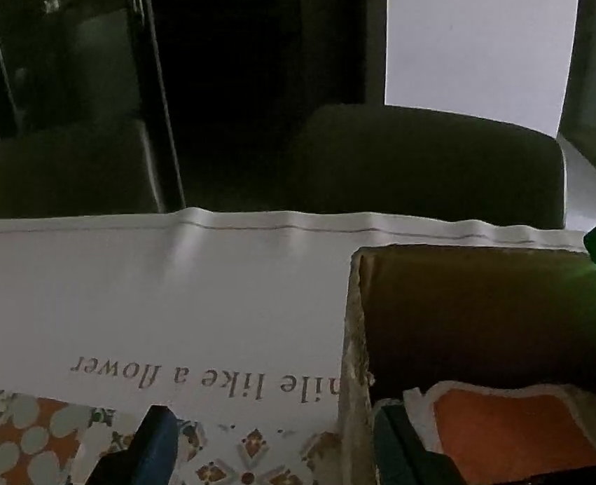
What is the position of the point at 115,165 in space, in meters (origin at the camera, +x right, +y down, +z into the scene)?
(-0.258, -0.116, 0.573)

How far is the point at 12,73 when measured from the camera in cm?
134.5

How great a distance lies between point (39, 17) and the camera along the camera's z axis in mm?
1223

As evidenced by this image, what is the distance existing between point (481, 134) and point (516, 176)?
7.2 centimetres

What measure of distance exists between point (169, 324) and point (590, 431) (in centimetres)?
36.8

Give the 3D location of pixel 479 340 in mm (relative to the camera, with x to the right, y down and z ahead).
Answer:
(114, 57, 246)

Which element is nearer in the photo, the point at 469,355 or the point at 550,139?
the point at 469,355

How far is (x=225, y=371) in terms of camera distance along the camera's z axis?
343mm

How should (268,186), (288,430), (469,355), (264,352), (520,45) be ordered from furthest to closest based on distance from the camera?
(268,186)
(520,45)
(264,352)
(288,430)
(469,355)

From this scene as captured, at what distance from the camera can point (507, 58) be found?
1.122 metres

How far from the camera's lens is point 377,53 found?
1167 millimetres

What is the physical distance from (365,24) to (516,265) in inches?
43.94

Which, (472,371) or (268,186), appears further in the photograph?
(268,186)

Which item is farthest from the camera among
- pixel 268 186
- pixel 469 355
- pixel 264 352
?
pixel 268 186

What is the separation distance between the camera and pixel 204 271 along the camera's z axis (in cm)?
45.1

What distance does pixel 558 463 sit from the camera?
7.74 inches

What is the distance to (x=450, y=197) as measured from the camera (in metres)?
0.533

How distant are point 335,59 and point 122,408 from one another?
1280 millimetres

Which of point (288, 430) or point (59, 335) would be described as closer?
point (288, 430)

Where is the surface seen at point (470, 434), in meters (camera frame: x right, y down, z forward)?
(0.096, 0.101, 0.205)

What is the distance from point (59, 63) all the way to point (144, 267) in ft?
4.388

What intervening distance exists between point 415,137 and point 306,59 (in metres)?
0.942

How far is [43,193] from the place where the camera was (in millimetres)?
582
